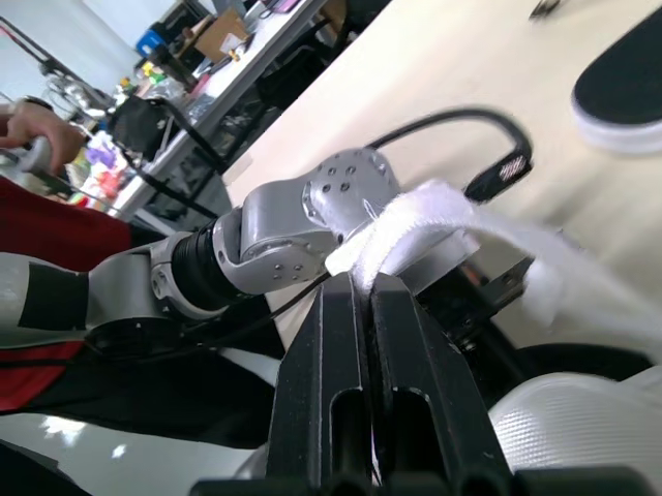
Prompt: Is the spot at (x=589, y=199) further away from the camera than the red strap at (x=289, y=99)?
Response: I can't answer that: there isn't a red strap in the photo.

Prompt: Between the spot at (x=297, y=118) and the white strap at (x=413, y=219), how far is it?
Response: Somewhere around 56.0 centimetres.

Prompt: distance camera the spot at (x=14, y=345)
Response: Close to 26.3 centimetres.

